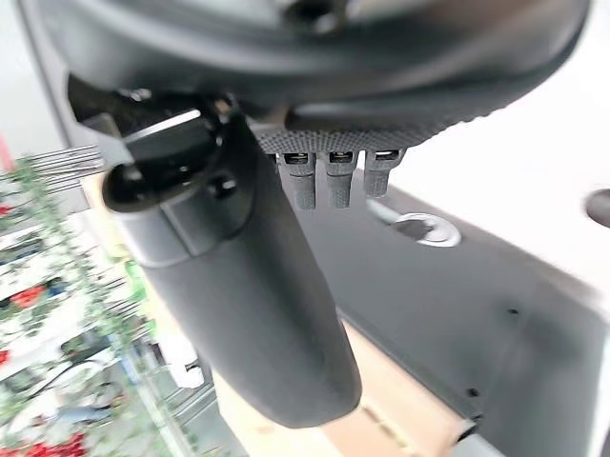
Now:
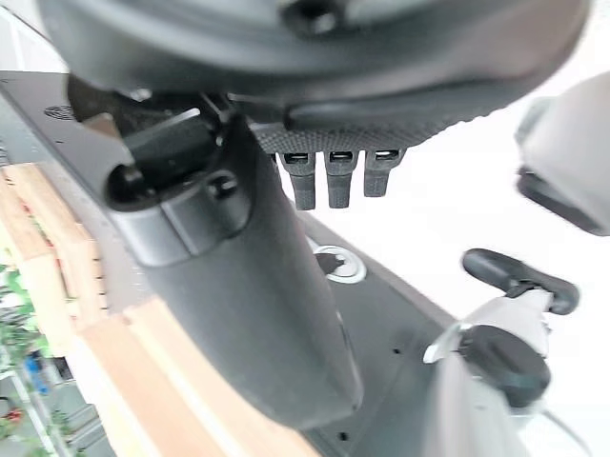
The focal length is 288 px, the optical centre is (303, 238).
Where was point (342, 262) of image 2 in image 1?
[432, 227]
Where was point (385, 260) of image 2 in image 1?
[481, 221]
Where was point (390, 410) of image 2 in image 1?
[518, 371]
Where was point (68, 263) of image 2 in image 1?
hidden
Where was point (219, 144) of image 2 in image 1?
on the gripper
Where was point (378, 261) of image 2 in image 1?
[473, 223]
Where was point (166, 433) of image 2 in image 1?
hidden
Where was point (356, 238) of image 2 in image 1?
[445, 201]
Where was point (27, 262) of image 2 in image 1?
hidden
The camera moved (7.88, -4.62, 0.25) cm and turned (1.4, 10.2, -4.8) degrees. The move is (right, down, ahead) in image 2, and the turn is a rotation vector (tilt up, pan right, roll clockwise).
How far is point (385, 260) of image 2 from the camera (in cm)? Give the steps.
In image 1: (481, 221)
Lens distortion: small
With the camera's turn undone = (481, 221) rotated by (-1.4, -10.2, 4.8) degrees = (417, 241)
Parallax in x = 417 - 385 = 32 px
Pixels from centre = 417 - 303 = 114 px
Depth = (focal length · move right - pixels from centre · move ahead) / parallax = (288 · 7.88 - 114 · 0.25) / 32 = (2269.44 - 28.5) / 32 = 2240.94 / 32 = 70.0 cm
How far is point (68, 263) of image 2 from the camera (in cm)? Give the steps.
In image 1: hidden, so can't triangulate
Depth by eye ≈ 65.1 cm
